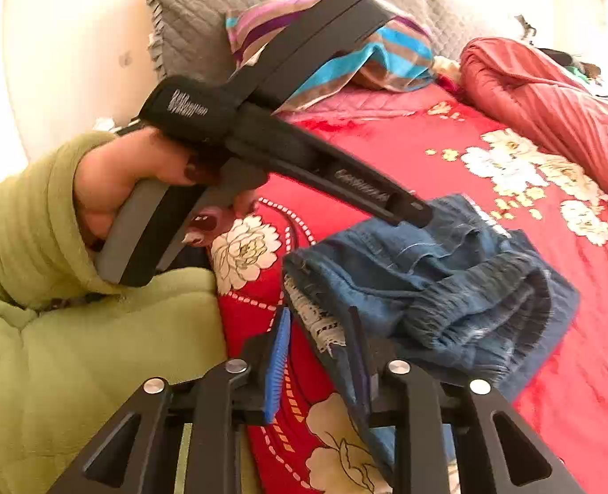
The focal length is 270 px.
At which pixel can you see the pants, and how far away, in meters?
(442,276), 0.163 meters

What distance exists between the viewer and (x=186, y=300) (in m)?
0.230

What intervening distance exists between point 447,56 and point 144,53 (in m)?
1.287

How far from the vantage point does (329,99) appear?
0.615 metres

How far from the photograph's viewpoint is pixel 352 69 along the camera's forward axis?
0.525 metres

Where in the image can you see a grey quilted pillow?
[239, 5]

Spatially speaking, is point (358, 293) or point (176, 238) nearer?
point (176, 238)

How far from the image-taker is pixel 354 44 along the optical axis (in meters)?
0.092

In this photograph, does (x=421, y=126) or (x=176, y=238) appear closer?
(x=176, y=238)

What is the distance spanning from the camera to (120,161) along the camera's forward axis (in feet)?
0.336

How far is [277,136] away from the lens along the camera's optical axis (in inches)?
3.71

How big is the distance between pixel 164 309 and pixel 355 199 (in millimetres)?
190

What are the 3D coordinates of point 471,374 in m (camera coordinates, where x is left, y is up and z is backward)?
(-0.098, -0.075, -0.125)

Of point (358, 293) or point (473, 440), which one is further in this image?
point (358, 293)

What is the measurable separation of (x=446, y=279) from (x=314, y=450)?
13.4 cm

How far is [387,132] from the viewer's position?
1.561ft

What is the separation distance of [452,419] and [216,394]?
0.234ft

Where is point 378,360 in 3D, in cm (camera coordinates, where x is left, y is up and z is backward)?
(-2.4, -3.7, -8.1)

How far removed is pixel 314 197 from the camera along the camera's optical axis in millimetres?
323
